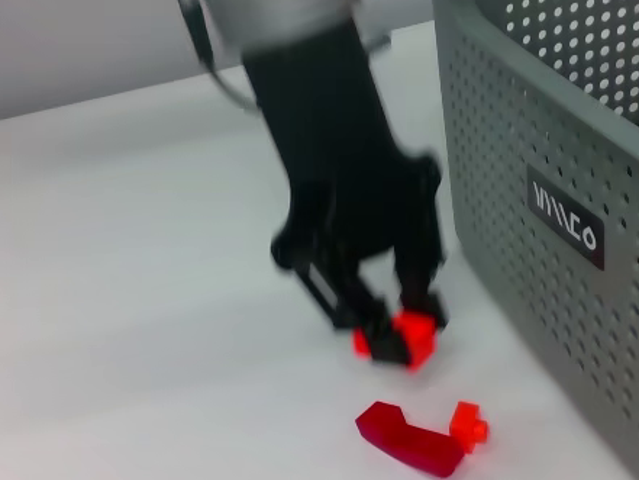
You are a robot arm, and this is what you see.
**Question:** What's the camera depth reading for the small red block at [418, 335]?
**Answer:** Close to 15.5 inches.

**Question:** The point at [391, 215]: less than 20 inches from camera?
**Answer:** Yep.

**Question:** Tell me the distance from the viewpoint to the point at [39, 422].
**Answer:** 17.3 inches.

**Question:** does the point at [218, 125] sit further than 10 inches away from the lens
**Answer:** Yep.

